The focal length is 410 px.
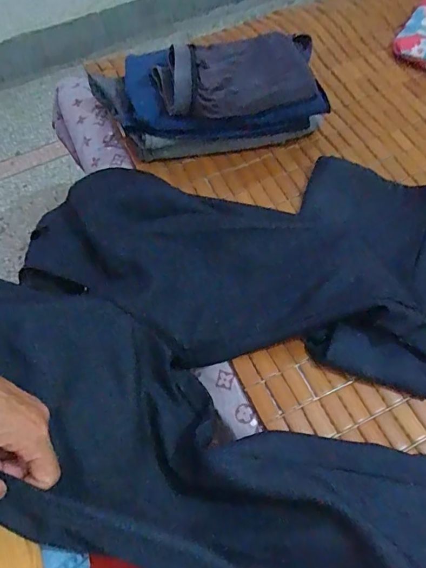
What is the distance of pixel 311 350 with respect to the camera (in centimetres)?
46.0

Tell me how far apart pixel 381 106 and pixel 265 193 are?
25.4 cm

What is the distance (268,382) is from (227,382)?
0.149ft

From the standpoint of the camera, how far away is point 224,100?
1.777ft

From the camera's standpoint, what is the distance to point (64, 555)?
0.340m

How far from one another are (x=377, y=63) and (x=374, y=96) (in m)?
0.081

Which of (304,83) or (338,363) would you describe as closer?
(338,363)

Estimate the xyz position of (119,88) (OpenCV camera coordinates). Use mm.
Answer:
(-140, -291, 618)

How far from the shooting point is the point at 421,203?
54.7 centimetres

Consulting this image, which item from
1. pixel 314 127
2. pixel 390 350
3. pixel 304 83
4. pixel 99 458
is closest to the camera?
pixel 99 458

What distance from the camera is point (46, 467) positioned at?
29.8 centimetres

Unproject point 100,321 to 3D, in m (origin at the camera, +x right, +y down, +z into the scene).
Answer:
(-0.117, 0.039, 0.433)

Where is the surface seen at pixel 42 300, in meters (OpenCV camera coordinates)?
(-0.177, 0.017, 0.431)

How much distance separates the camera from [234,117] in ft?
1.838

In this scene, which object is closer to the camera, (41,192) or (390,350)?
(390,350)

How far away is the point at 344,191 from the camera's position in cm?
54.7

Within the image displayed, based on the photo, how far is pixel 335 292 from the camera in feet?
1.490

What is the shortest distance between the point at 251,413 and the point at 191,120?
1.248 ft

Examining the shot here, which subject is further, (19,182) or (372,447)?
(19,182)

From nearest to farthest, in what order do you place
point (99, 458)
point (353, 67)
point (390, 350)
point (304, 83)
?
point (99, 458) < point (390, 350) < point (304, 83) < point (353, 67)

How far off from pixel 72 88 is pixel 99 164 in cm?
20.1

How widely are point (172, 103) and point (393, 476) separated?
505 mm

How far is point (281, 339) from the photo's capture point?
469mm
